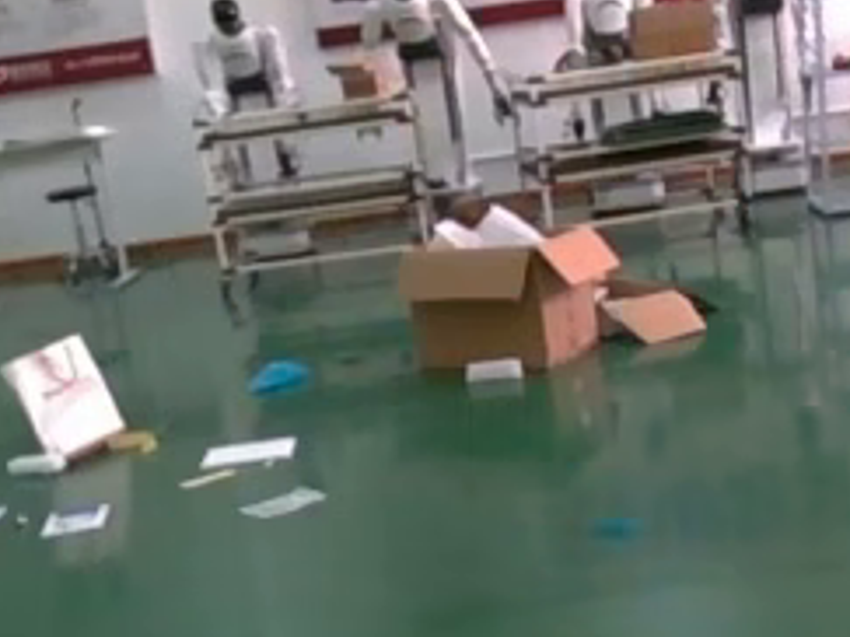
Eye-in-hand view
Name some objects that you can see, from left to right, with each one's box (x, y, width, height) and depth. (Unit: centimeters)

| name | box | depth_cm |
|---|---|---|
| white paper bag | [3, 336, 123, 122] | 395.8 |
| black stool | [45, 182, 91, 105] | 722.6 |
| brown cardboard box | [399, 228, 220, 143] | 434.6 |
| brown cardboard box | [633, 0, 84, 60] | 686.9 |

